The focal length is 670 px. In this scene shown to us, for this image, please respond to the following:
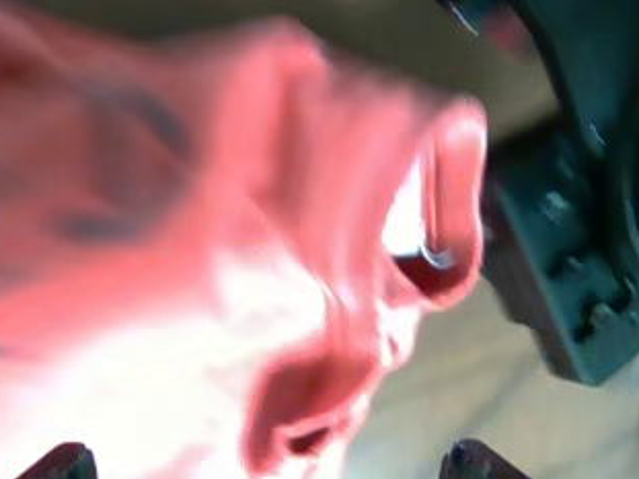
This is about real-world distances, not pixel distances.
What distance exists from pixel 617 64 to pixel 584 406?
0.216 meters

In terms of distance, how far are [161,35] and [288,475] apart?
17.3cm

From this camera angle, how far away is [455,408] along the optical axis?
306mm

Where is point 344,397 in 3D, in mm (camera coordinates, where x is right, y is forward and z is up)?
(9, 247, -58)

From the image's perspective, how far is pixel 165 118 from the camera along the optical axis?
224mm

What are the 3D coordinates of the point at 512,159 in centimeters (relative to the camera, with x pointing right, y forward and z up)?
(4.8, 17.2, 2.0)

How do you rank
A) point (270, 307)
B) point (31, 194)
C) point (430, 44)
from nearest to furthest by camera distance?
point (31, 194) < point (270, 307) < point (430, 44)

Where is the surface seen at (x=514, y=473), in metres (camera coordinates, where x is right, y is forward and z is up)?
(0.024, 0.085, -0.029)

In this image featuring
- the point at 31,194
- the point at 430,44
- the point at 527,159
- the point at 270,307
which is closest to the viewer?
the point at 527,159

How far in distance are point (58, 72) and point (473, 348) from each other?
0.210 metres

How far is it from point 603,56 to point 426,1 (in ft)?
0.422

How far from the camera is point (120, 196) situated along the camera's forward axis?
0.720ft

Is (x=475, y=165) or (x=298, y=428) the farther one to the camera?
(x=298, y=428)

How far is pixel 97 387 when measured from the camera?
22.5 cm

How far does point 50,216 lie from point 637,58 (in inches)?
7.00

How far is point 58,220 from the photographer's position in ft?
0.701

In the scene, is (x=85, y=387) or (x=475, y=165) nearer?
(x=475, y=165)

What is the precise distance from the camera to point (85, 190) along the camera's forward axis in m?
0.217

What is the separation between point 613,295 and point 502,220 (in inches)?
1.54

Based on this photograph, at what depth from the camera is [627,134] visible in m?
0.171

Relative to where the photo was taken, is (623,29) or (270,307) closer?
(623,29)

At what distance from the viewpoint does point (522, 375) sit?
32.2cm

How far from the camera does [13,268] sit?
0.208 m
